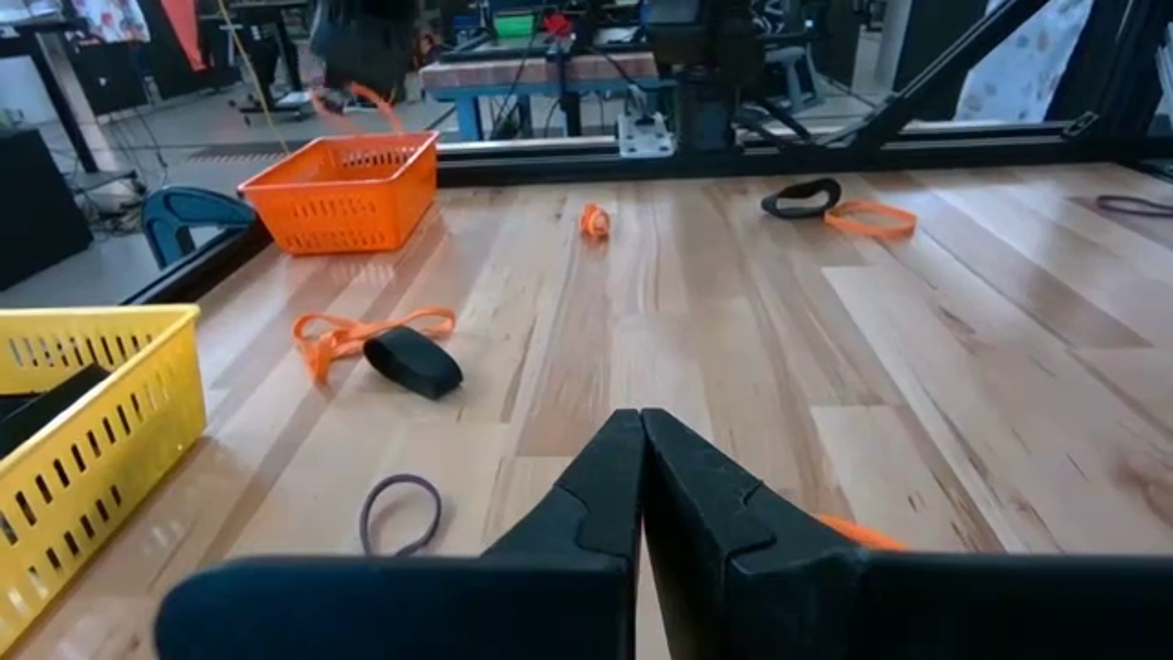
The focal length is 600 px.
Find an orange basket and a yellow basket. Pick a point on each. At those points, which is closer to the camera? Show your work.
Orange basket: at (343, 195), depth ~ 40.9 cm
Yellow basket: at (79, 475), depth ~ 19.7 cm
Compare the depths: 19.7 < 40.9
Answer: yellow basket
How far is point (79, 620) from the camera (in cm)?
18.9
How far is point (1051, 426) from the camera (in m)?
0.241
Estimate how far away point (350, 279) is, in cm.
40.3
